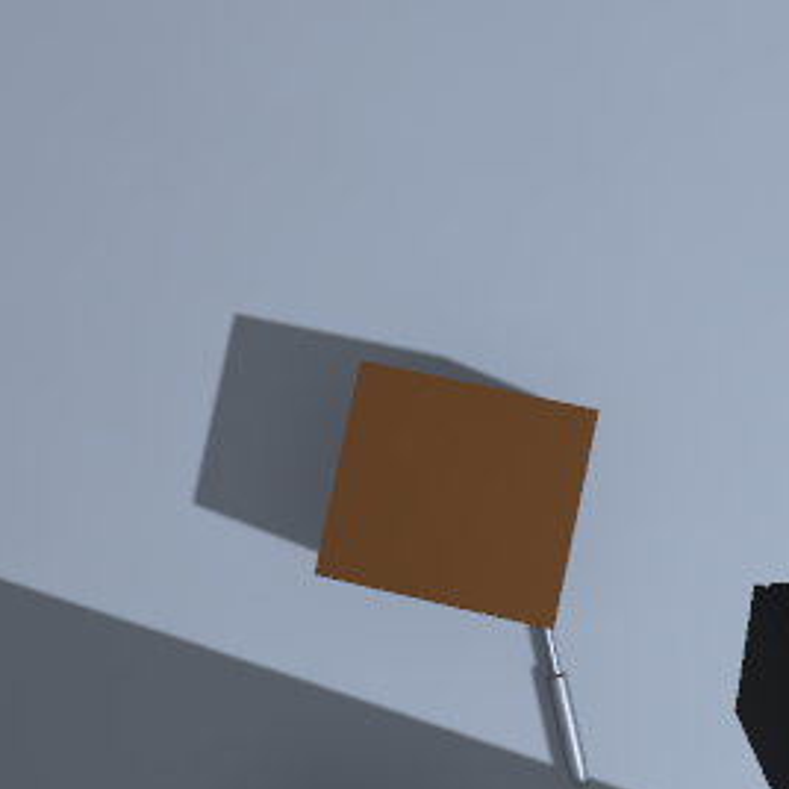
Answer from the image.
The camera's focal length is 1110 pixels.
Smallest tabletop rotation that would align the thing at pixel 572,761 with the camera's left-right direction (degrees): 78°
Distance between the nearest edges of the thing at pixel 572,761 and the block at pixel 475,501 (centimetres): 0.5 centimeters
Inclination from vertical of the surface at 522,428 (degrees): 90°
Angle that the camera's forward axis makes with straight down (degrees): 5°
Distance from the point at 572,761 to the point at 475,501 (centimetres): 10.4 centimeters
